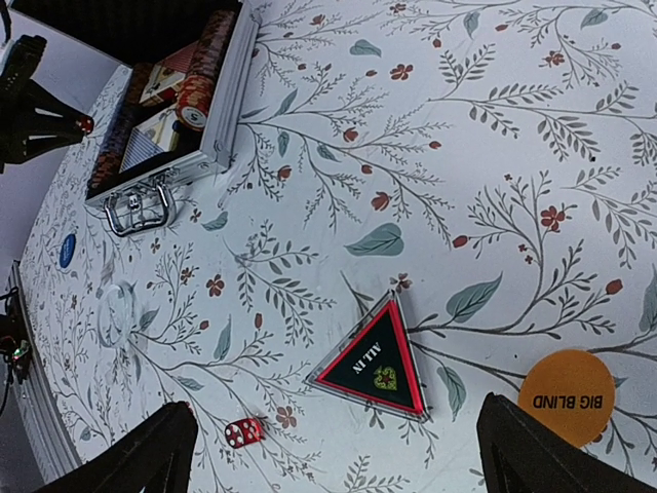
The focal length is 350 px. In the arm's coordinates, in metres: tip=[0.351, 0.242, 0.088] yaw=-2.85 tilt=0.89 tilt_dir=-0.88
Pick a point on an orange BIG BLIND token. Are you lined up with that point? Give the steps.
Orange BIG BLIND token: at (569, 389)
Where the gripper would land if lowered vertically: (402, 399)
Error right in the picture ≈ 0.081 m
Error up in the picture ≈ -0.005 m, ignoring height (the point only appears above the landing spot because of the viewpoint)
Picture right, in the arm's axes = (cos(yaw), sin(yaw)) = (cos(-2.85), sin(-2.85)) = (-0.958, -0.287)
Picture up, in the arm's axes = (-sin(yaw), cos(yaw)) = (0.287, -0.958)
Move = error right × picture right + error up × picture up = 0.081 × (-0.958, -0.287) + (-0.005) × (0.287, -0.958) = (-0.079, -0.018) m
Target = tip + move = (0.351, 0.242) + (-0.079, -0.018) = (0.272, 0.224) m
Length of the move = √((-0.079)² + (-0.018)²) = 0.081 m
Lined up (within 0.02 m)? 0.081 ≥ 0.02, so no
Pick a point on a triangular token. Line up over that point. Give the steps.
Triangular token: at (371, 367)
Where the gripper would land if lowered vertically: (402, 399)
Error right in the picture ≈ -0.016 m
Error up in the picture ≈ 0.017 m
Picture right, in the arm's axes = (cos(yaw), sin(yaw)) = (cos(-2.85), sin(-2.85)) = (-0.958, -0.287)
Picture up, in the arm's axes = (-sin(yaw), cos(yaw)) = (0.287, -0.958)
Move = error right × picture right + error up × picture up = -0.016 × (-0.958, -0.287) + 0.017 × (0.287, -0.958) = (0.020, -0.012) m
Target = tip + move = (0.351, 0.242) + (0.020, -0.012) = (0.371, 0.230) m
Length of the move = √(0.020² + (-0.012)²) = 0.023 m
Lined up before the move (within 0.02 m)? 0.023 ≥ 0.02, so no
